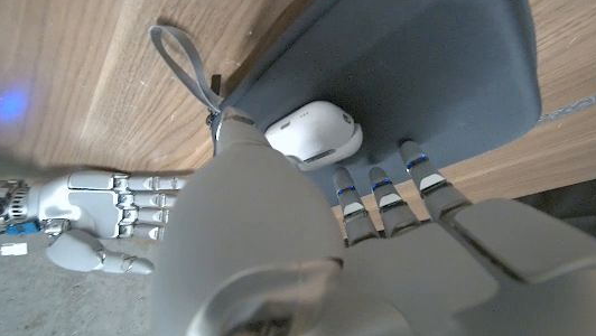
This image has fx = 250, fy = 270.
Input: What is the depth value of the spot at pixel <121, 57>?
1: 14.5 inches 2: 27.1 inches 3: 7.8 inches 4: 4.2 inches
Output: 3
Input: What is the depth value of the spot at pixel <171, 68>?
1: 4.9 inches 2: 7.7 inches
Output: 2
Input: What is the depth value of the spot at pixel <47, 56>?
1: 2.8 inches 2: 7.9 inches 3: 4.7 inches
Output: 2
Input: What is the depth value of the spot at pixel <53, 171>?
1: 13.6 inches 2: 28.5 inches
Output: 1
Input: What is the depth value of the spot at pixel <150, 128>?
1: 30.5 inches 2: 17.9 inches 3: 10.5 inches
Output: 3
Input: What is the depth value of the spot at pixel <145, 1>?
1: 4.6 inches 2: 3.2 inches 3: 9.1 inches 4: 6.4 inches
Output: 4
